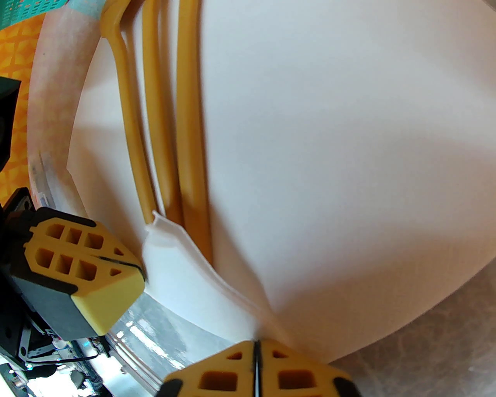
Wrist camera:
hand lateral shift for the paper napkin at 329,155 (cm; use signs: + is left)	-1.7
vertical gripper jog to the paper napkin at 329,155 in wrist frame (cm; count down as positive)	-6.9
